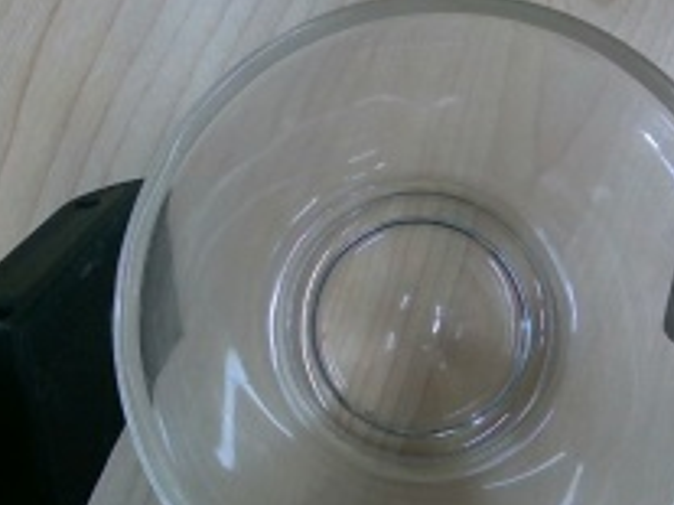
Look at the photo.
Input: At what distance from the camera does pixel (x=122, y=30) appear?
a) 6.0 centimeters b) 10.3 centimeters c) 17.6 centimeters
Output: c
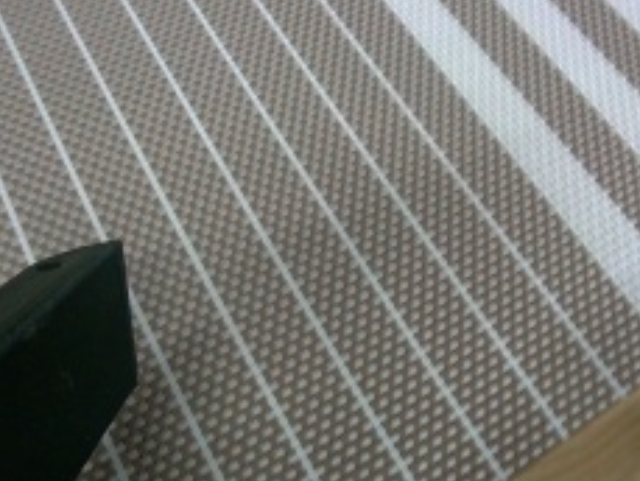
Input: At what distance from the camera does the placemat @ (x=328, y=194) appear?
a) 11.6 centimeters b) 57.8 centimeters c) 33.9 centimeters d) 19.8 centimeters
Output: a
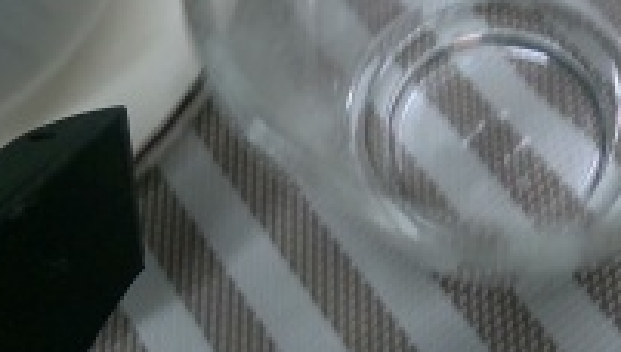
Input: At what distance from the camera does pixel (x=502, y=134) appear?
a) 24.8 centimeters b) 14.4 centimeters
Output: b
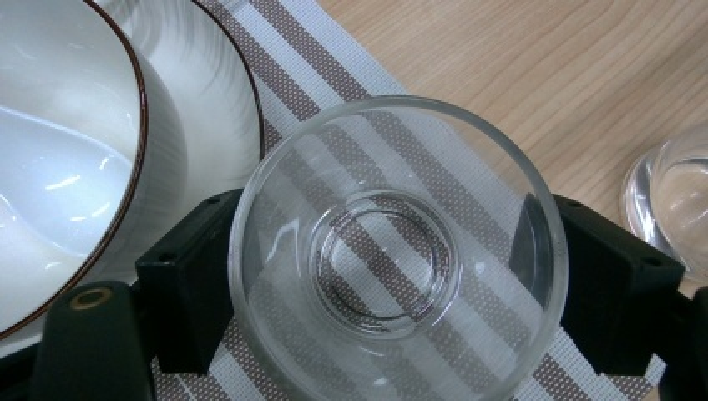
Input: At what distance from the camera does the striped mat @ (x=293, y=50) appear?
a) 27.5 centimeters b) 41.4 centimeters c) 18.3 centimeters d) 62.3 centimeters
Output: c
